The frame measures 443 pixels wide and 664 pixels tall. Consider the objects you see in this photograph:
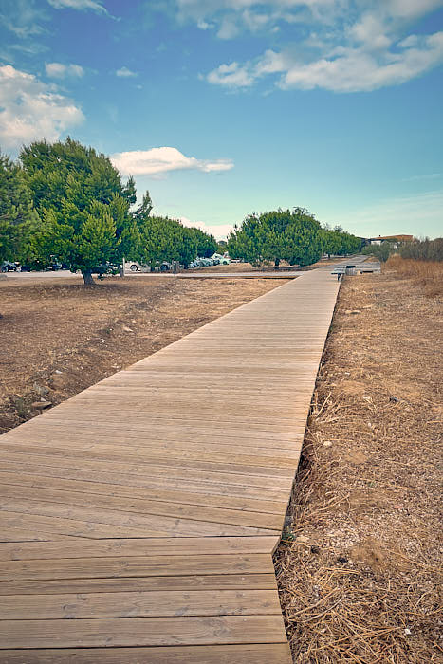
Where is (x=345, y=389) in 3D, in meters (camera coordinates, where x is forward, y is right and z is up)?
(5.68, 1.76, -0.81)

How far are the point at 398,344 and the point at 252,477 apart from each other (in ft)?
21.0

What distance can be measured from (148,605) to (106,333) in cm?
915

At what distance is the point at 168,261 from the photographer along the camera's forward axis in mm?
38719

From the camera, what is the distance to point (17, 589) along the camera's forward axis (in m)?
1.93

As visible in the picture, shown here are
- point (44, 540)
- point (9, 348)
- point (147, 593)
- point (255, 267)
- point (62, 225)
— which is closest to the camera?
point (147, 593)

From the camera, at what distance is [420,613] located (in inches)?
80.0

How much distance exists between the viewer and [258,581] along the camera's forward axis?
6.42ft

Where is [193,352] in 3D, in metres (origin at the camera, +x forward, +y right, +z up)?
(6.70, -0.46, -0.34)

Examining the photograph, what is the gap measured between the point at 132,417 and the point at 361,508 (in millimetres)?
2216

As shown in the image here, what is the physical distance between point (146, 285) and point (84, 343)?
13.2m

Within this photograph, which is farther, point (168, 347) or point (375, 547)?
point (168, 347)

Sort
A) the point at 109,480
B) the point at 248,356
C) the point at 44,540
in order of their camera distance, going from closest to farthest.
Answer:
the point at 44,540
the point at 109,480
the point at 248,356

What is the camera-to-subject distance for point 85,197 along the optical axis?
1783 centimetres

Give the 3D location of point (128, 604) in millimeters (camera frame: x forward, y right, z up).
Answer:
(1814, -420, -1231)

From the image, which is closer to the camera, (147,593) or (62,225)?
(147,593)

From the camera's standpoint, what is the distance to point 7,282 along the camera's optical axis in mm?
23297

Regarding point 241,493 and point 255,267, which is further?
point 255,267

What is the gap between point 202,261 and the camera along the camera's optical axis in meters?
50.9

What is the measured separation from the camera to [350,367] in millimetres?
6797

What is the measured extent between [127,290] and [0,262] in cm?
767

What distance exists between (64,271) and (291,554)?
40.2 metres

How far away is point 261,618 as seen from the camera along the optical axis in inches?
69.1
